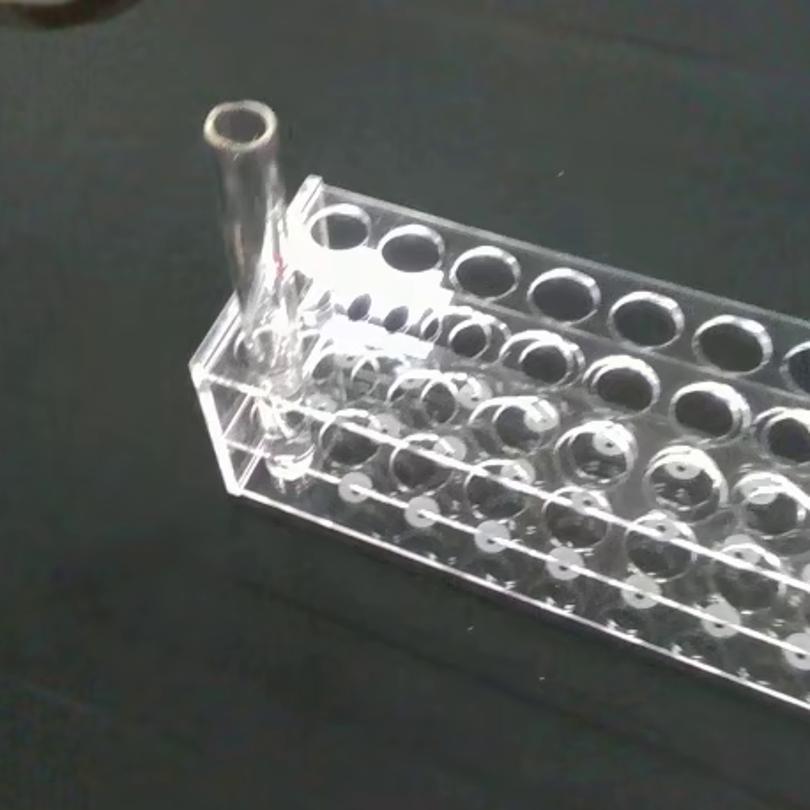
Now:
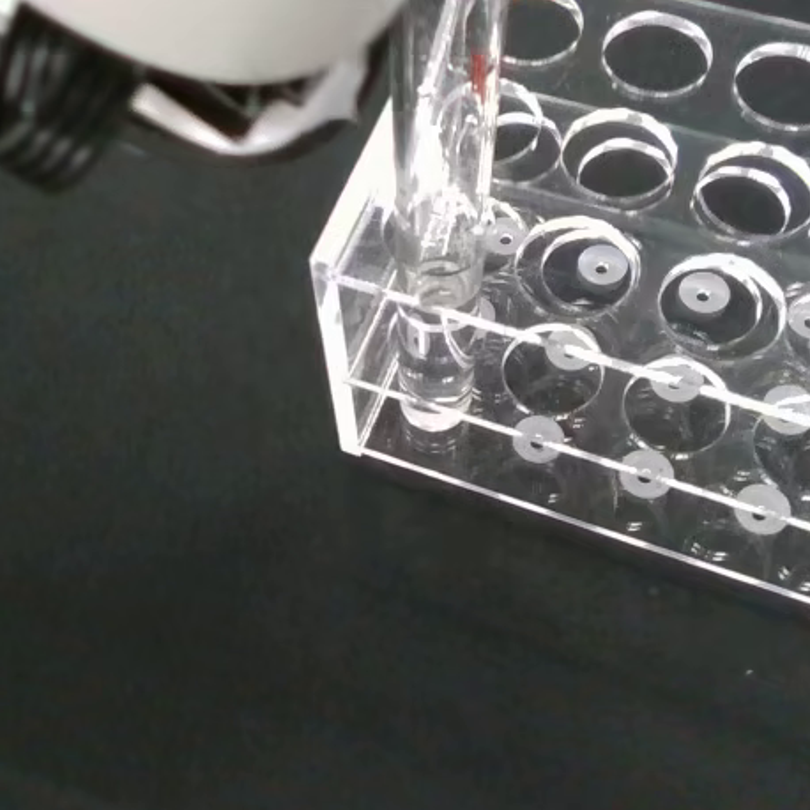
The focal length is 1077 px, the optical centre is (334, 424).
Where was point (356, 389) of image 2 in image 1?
[232, 449]
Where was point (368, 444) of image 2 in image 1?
[246, 488]
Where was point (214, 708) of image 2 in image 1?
[127, 654]
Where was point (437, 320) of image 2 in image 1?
[271, 405]
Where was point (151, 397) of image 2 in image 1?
[104, 452]
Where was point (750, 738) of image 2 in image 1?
[470, 682]
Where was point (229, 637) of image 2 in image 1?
[141, 609]
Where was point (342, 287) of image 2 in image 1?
[213, 383]
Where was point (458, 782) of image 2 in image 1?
[280, 704]
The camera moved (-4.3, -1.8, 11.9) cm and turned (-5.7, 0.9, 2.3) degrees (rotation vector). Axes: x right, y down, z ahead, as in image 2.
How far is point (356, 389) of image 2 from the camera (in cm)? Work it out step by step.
Match in image 1: (232, 449)
Lens distortion: small
Without the rotation = (232, 449) rotated by (5.7, -0.9, -2.3) degrees = (214, 346)
Parallax in x = 214 - 356 = -142 px
Pixels from centre = 214 - 334 = -120 px
Depth = (focal length * move right - pixels from centre * move ahead) / parallax = (1077 * (-4.3) - (-120) * 11.9) / (-142) = (-4631.1 - (-1428)) / (-142) = -3203.1 / (-142) = 22.6 cm
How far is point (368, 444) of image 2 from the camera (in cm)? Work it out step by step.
Match in image 1: (246, 488)
Lens distortion: small
Without the rotation = (246, 488) rotated by (5.7, -0.9, -2.3) degrees = (230, 385)
Parallax in x = 230 - 368 = -138 px
Pixels from centre = 230 - 334 = -104 px
Depth = (focal length * move right - pixels from centre * move ahead) / parallax = (1077 * (-4.3) - (-104) * 11.9) / (-138) = (-4631.1 - (-1237.6)) / (-138) = -3393.5 / (-138) = 24.6 cm
